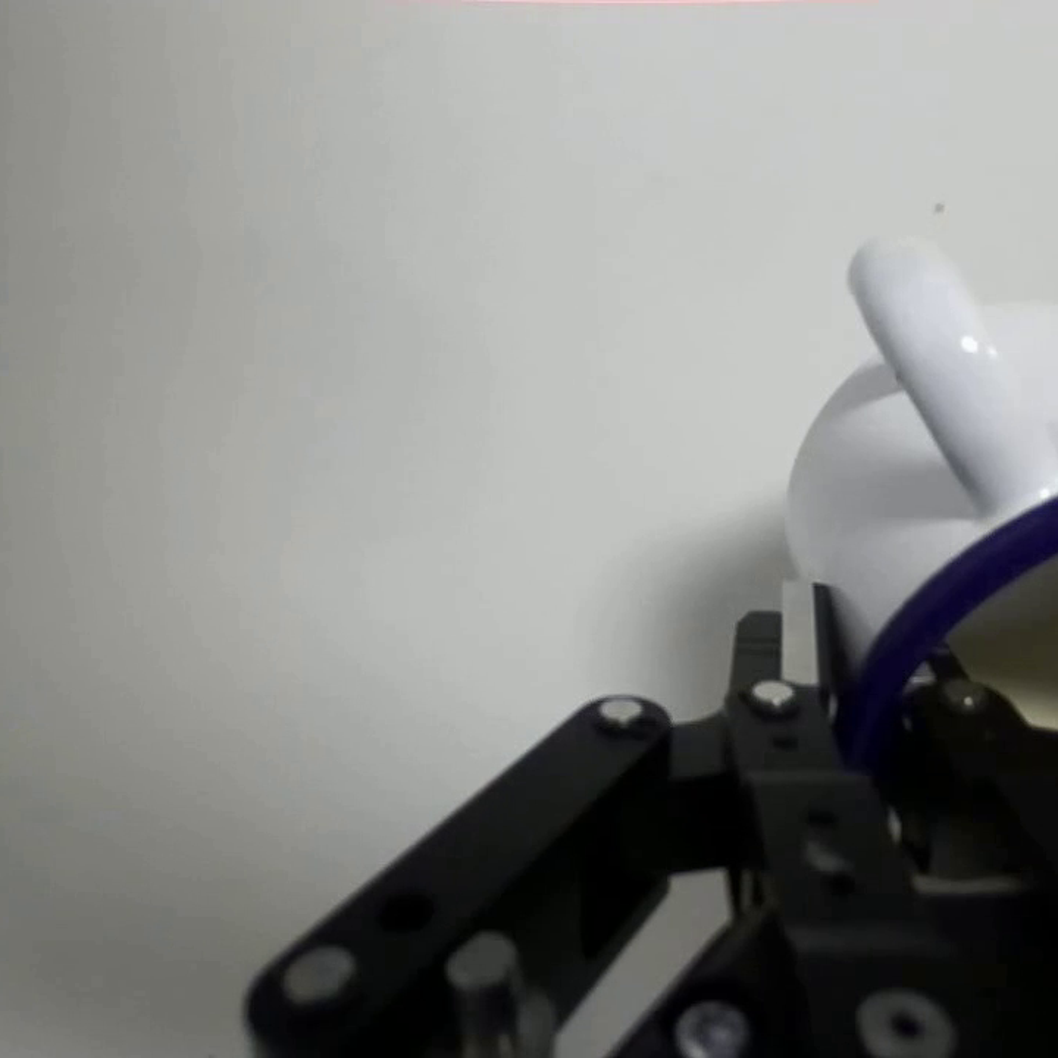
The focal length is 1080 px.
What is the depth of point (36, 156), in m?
0.24
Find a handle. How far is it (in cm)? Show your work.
Position in the image: (952, 368)
Edges: (908, 398), (995, 350)
Size in the image = √((995 − 908)² + (398 − 350)²) = 99 px
Physical size ≈ 1.3 cm
Distance from the camera = focal length × physical size ÷ size in the image = 1080 × 1.3 ÷ 99 = 14.2 cm
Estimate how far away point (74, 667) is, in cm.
31.2
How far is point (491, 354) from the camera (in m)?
0.27
